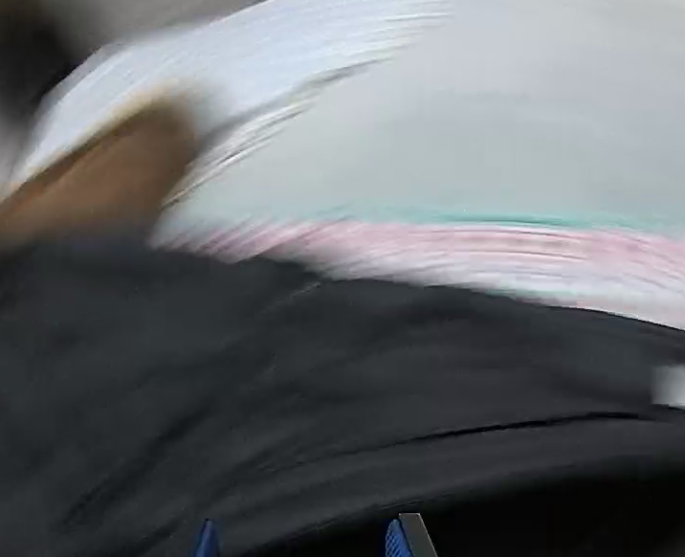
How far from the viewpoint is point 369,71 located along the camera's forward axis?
30.93 inches

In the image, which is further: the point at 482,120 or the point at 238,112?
the point at 238,112

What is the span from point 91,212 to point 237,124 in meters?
0.259

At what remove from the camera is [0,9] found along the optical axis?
1761 mm

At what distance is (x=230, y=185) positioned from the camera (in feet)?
2.097

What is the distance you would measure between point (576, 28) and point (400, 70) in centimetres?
27.1

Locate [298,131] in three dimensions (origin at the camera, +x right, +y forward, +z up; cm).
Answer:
(-5.1, 69.4, 17.8)

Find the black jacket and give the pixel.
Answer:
(302,378)

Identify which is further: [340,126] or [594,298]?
[340,126]

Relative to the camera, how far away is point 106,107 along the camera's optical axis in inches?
43.65

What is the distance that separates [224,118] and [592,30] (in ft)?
1.769

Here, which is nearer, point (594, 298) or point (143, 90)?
point (594, 298)

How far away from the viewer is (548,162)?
1.646 feet

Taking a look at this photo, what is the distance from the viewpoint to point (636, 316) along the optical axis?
13.38 inches

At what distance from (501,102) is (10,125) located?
2.185 m

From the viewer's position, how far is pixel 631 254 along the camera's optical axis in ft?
1.254

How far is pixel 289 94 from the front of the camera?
80.7 centimetres

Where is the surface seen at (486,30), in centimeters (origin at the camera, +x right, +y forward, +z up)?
(21.8, 81.6, 37.9)
